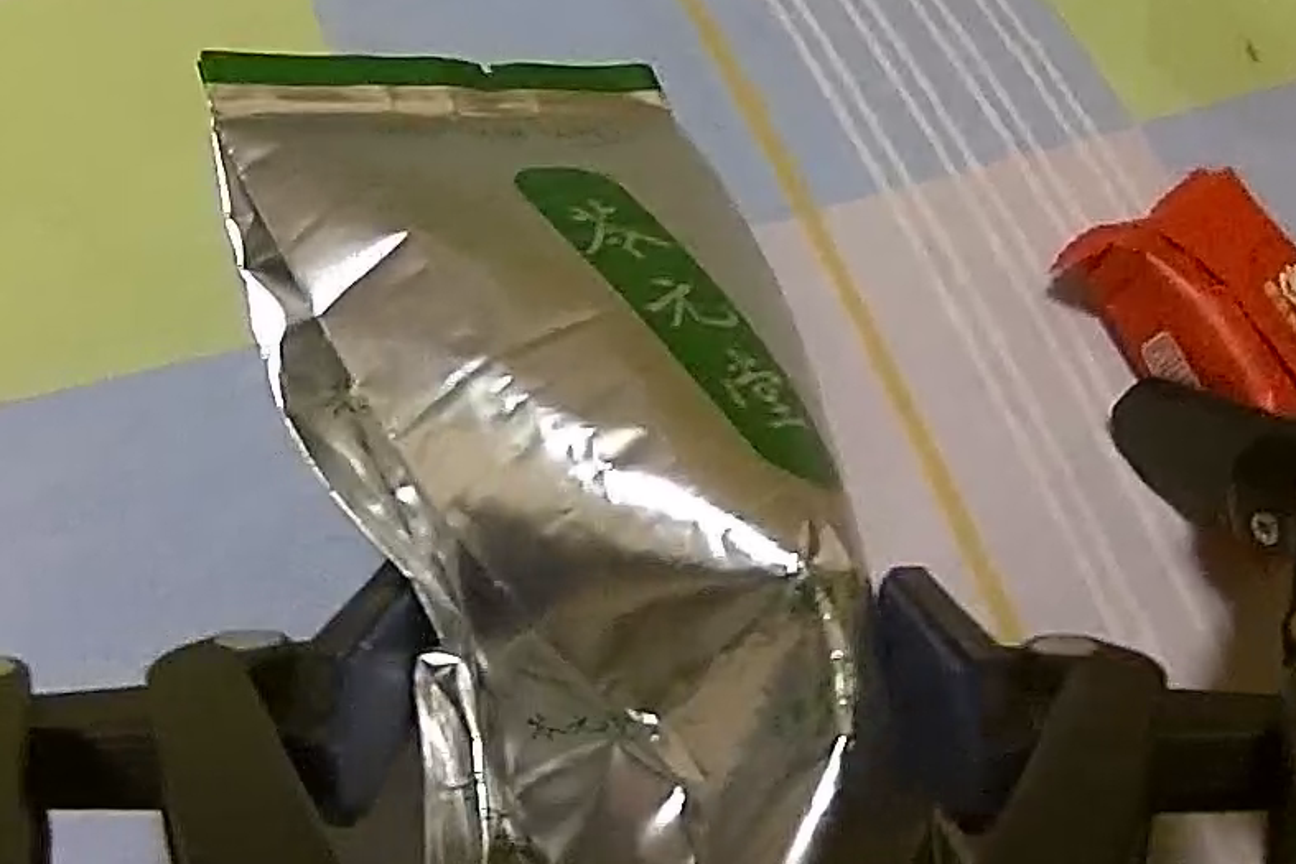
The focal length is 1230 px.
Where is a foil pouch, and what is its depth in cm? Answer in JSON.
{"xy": [542, 394], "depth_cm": 13.6}
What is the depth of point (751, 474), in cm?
13.4
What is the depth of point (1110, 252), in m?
0.197
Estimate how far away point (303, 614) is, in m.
0.168
